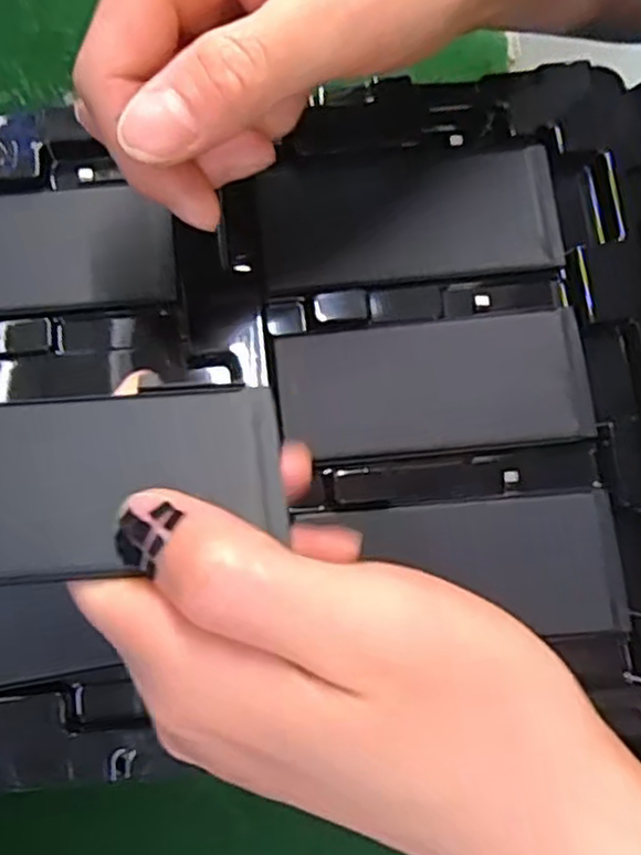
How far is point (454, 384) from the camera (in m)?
0.246
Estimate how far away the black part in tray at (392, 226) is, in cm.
25.9
